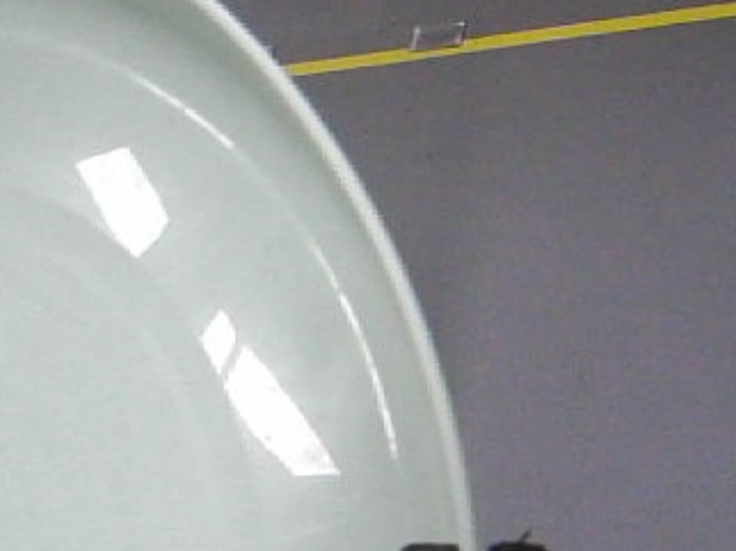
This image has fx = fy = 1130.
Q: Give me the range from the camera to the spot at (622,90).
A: 218.0 centimetres
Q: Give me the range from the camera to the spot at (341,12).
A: 275.5 centimetres
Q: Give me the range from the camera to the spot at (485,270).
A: 185.5 centimetres
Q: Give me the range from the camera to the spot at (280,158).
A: 14.9 centimetres
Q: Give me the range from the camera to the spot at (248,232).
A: 15.2 centimetres
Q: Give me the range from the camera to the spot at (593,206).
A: 191.6 centimetres
